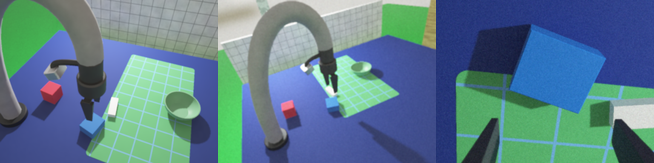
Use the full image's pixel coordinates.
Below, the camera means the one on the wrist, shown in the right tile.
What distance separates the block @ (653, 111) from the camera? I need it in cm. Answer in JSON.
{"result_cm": 24.0}
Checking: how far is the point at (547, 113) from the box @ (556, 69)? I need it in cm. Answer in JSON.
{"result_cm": 6.2}
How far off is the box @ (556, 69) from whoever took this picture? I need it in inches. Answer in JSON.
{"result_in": 8.1}
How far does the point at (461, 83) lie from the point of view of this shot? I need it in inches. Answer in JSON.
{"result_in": 9.4}
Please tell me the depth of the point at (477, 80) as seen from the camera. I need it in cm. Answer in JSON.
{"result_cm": 23.9}
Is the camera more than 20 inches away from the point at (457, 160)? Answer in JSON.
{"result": false}
